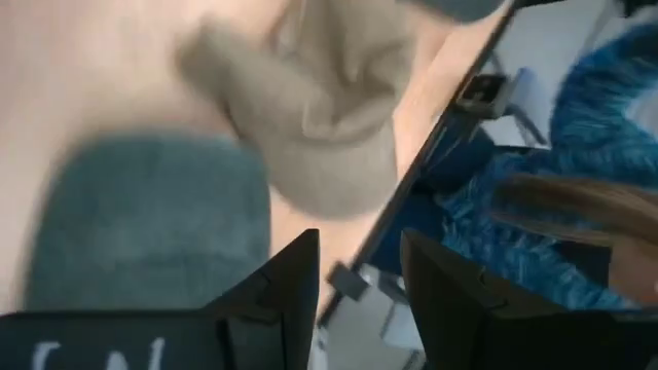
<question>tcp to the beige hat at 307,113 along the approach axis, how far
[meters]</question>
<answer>~0.142 meters</answer>
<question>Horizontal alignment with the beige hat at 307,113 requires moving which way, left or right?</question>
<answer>left</answer>
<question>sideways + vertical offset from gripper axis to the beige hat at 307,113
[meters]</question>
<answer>left 0.028 meters, up 0.025 meters</answer>
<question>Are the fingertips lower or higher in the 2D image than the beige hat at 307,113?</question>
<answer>lower</answer>
